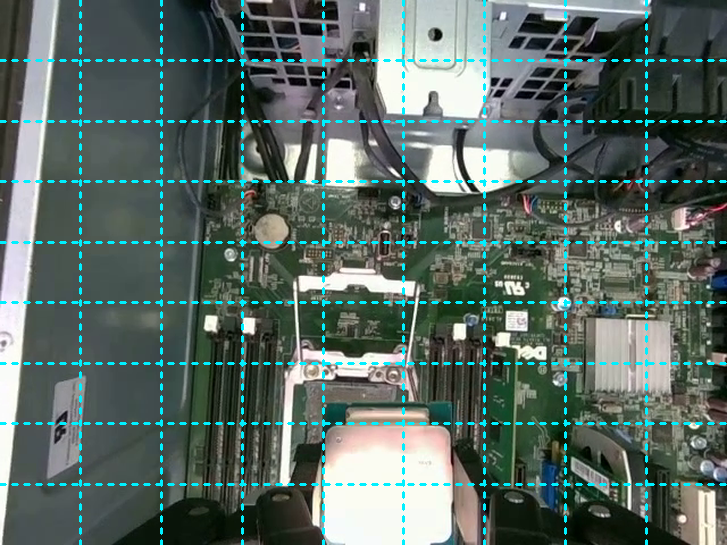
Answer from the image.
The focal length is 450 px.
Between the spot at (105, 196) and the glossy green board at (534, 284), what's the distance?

about 22.2 centimetres

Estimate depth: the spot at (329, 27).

about 21.6 centimetres

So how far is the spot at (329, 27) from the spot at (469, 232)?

about 13.3 centimetres

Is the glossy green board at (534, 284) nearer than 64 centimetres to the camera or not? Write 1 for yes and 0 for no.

1

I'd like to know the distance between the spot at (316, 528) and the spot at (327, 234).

about 18.8 centimetres

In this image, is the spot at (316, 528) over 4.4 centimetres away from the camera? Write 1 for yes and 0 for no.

1

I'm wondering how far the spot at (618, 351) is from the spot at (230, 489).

about 23.1 centimetres

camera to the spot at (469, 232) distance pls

about 26.6 centimetres

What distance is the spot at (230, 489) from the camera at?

about 25.0 centimetres

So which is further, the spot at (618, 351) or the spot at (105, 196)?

the spot at (618, 351)

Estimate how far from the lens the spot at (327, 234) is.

about 26.5 centimetres

